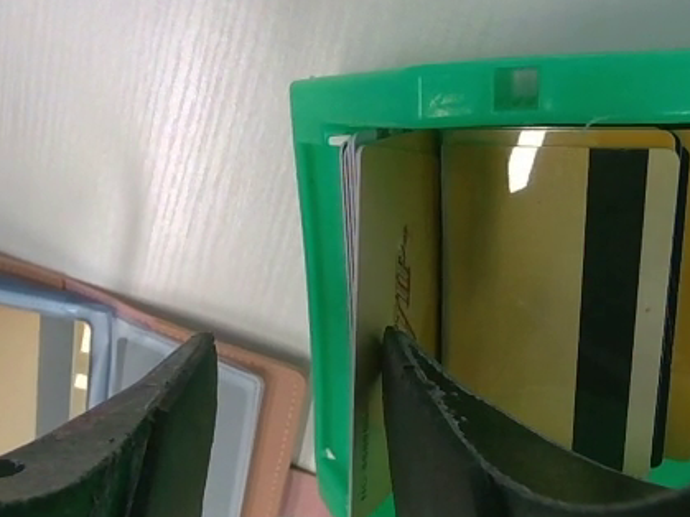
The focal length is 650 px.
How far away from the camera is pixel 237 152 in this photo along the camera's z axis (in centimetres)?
20.2

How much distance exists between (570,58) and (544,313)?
0.245ft

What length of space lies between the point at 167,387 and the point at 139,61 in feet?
0.443

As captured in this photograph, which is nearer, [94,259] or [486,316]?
[486,316]

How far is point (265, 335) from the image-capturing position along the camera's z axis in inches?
8.53

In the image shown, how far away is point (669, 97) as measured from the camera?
100 millimetres

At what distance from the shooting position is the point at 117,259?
22.6 cm

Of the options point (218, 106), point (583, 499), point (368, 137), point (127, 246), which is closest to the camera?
point (583, 499)

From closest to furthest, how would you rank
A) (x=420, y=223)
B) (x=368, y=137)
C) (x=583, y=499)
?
(x=583, y=499) → (x=368, y=137) → (x=420, y=223)

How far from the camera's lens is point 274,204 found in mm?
203

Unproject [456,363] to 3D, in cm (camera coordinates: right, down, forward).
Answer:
(2.9, 2.7, 17.1)

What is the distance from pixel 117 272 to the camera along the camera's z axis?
22.8cm

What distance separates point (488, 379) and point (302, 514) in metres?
0.100

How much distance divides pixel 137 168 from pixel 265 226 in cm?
4.9

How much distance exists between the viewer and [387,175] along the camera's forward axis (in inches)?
5.35

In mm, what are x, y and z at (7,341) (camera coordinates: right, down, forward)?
(-123, 30, 229)

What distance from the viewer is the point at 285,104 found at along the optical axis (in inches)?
7.62

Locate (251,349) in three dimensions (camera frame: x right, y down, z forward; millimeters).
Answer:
(-32, 31, 220)

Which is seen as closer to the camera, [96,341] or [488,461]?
[488,461]

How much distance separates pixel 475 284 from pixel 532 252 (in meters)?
0.016

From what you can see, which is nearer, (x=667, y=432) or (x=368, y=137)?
(x=368, y=137)

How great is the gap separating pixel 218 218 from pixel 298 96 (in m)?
0.072

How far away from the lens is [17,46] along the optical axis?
215mm
